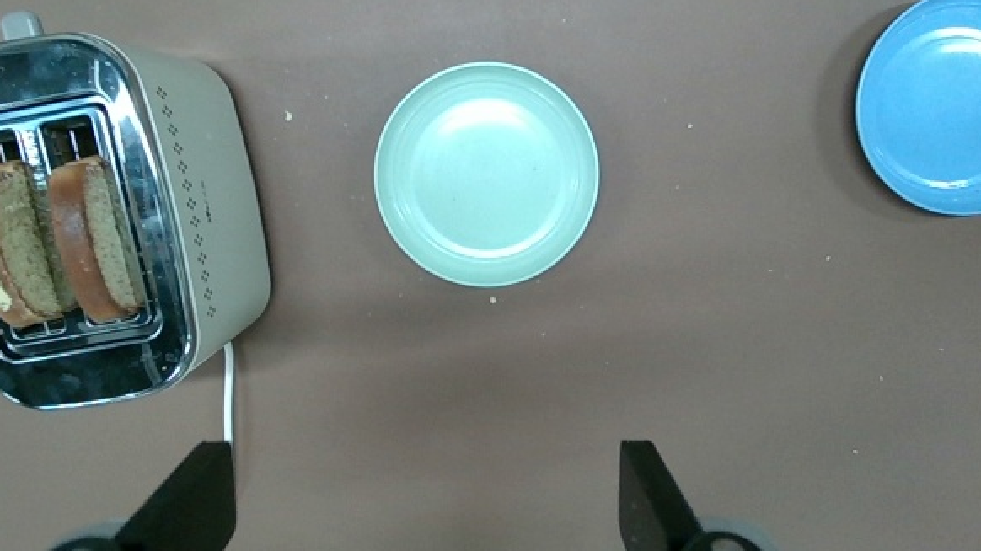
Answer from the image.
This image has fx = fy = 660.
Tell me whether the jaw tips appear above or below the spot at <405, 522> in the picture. Above
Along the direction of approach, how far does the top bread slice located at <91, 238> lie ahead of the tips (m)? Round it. 0.23 metres
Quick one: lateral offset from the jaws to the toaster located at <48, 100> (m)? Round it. Left: 0.26 metres
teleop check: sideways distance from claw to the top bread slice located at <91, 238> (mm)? Left: 222 millimetres
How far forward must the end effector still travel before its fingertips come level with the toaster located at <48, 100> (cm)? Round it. 26 centimetres
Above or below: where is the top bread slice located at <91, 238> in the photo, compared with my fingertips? Above
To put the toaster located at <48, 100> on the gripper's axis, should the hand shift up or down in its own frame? Up
